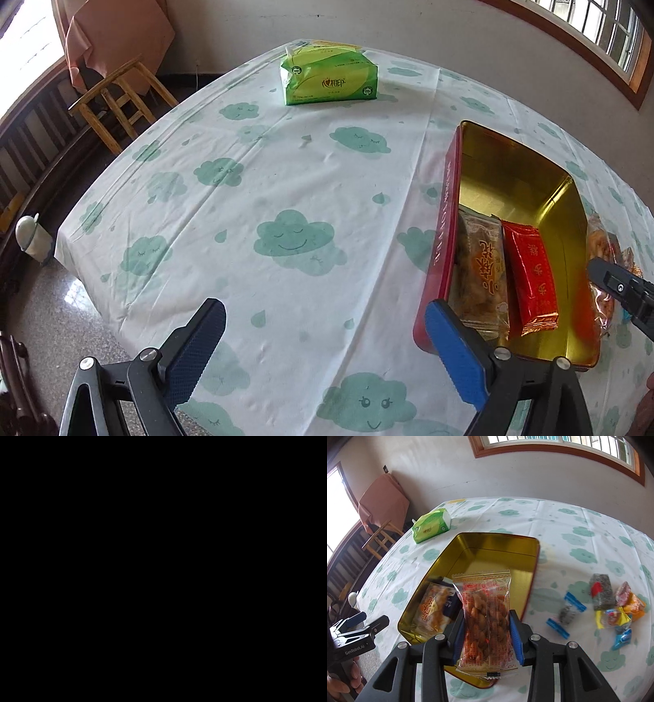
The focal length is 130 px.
measured depth of pixel <436, 486> (cm) ... 132.2
measured depth of pixel <385, 599> (cm) ... 27.3
measured depth of pixel <533, 513> (cm) ... 36.0
measured depth of pixel <462, 479> (cm) ... 112.6
measured depth of pixel <423, 507> (cm) ... 171.6
measured depth of pixel <551, 507> (cm) ... 37.8
